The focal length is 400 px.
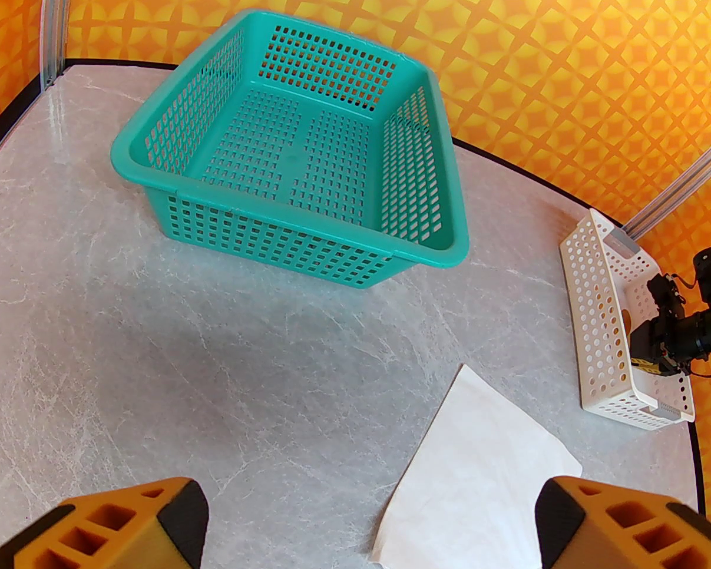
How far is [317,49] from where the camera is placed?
434mm

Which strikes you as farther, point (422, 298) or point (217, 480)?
point (422, 298)

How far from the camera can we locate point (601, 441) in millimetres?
377

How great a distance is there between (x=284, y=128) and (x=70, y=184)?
25.2 centimetres

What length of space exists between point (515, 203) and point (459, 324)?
0.27 meters

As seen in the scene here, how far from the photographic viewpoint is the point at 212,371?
26.8 cm

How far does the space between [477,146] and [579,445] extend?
48.3cm

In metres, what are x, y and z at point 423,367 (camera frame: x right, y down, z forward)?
(0.060, 0.072, 0.339)

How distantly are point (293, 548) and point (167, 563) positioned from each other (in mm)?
195

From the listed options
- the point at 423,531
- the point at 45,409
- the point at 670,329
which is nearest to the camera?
the point at 45,409

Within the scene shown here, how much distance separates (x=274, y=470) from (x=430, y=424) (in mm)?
135

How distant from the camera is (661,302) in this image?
43.0 cm

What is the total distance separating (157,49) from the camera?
422mm

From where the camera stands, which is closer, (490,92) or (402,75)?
(402,75)

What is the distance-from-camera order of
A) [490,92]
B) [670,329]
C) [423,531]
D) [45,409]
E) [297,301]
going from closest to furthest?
1. [45,409]
2. [423,531]
3. [297,301]
4. [670,329]
5. [490,92]

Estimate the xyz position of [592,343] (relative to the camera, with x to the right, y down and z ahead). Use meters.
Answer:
(0.279, 0.067, 0.400)

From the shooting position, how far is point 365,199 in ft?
1.37

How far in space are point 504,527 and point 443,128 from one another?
1.249 feet

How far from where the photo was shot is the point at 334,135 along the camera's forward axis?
461 millimetres

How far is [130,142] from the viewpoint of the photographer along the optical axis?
0.704ft

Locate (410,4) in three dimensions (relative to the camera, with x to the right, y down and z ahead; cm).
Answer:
(6.9, -36.5, 40.7)

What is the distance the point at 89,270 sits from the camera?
264mm
